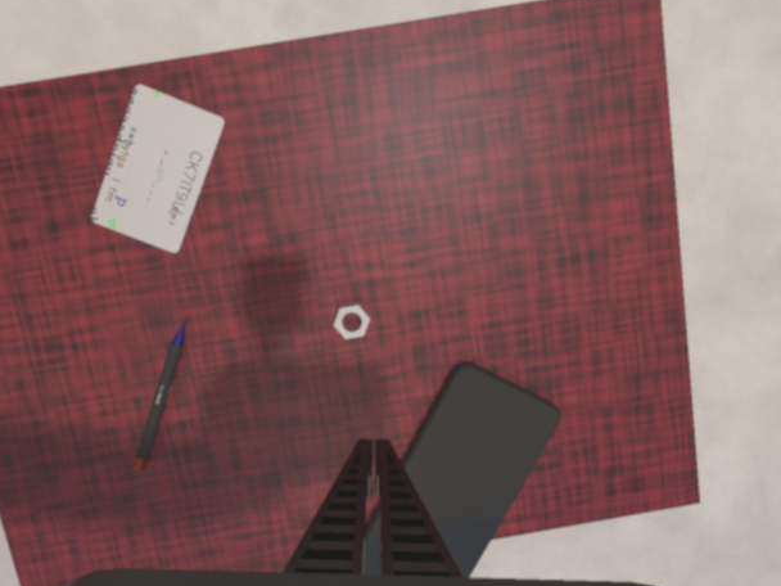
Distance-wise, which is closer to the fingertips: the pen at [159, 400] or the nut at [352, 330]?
nut

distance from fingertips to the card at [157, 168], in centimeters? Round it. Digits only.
20

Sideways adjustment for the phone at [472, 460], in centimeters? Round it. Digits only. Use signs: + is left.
-6

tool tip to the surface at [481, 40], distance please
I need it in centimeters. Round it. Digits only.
23

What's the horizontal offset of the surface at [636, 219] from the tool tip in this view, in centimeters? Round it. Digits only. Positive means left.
-16

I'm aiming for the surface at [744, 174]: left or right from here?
right

